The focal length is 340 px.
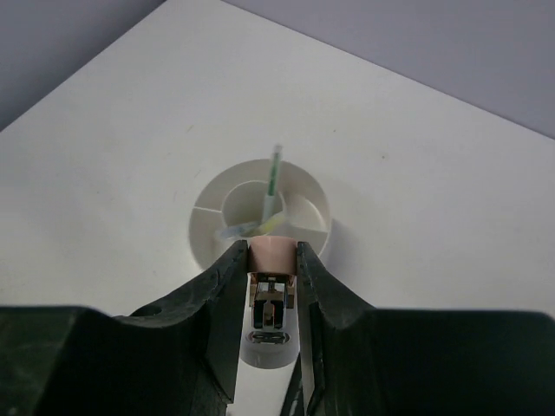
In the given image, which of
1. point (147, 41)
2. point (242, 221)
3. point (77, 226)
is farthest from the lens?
point (147, 41)

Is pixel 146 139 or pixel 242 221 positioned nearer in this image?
pixel 242 221

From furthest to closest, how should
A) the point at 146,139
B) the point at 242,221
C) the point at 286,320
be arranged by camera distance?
the point at 146,139 → the point at 242,221 → the point at 286,320

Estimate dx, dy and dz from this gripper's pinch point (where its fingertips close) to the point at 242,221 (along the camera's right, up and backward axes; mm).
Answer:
(-37, 3, -195)

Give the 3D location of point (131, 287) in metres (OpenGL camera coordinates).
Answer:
(-0.196, -0.104, -0.431)

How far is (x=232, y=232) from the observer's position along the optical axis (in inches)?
12.13

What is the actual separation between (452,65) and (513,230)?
0.234m

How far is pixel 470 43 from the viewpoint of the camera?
42.3 centimetres

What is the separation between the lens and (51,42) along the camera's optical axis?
2.109ft

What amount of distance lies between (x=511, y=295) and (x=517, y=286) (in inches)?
0.51

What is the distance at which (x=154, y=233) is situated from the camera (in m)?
0.460

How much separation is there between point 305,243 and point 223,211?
20.1 centimetres

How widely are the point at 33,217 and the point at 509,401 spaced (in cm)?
61.4

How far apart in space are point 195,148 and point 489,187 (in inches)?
16.14

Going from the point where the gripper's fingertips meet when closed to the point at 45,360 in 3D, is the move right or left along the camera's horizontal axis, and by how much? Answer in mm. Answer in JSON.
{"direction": "left", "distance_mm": 16}

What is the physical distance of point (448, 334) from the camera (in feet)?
0.105

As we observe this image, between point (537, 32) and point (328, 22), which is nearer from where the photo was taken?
point (537, 32)

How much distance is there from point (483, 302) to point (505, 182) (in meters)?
0.160

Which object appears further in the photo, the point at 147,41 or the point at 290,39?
the point at 147,41

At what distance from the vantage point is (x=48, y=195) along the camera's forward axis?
51.5 centimetres

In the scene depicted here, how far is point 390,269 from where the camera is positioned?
397 millimetres

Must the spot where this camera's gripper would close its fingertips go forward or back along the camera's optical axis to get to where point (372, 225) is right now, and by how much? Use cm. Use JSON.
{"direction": "forward", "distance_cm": 27.5}

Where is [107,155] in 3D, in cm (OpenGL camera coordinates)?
(-28.0, 7.9, -53.5)

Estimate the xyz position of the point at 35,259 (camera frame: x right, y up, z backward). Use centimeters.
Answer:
(-34.6, -7.5, -46.7)

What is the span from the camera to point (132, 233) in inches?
18.32

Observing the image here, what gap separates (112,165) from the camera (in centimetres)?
52.5

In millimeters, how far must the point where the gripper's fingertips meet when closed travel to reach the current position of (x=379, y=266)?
282
